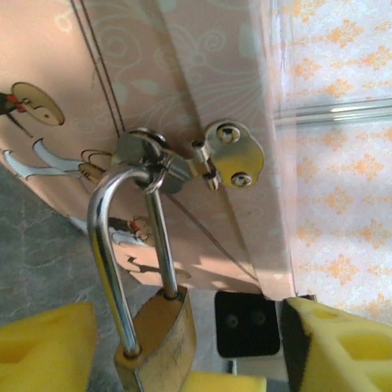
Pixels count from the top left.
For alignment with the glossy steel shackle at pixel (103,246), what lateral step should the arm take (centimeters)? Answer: 1.9 left
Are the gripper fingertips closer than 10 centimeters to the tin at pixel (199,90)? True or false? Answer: True
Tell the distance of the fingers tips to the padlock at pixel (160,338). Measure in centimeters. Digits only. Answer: 1.1
